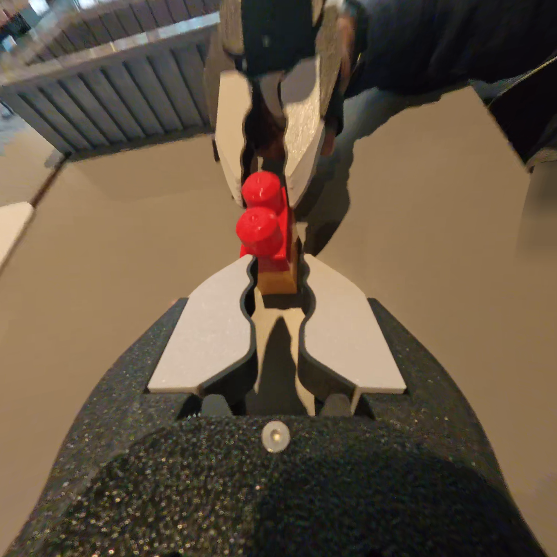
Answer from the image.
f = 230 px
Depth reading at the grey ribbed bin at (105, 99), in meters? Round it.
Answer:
about 0.32 m
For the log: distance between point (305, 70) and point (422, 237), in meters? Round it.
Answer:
about 0.15 m
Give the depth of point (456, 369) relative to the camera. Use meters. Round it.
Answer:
about 0.15 m
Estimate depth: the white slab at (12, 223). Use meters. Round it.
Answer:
about 0.32 m
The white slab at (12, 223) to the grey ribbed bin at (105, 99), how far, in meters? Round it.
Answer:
about 0.21 m
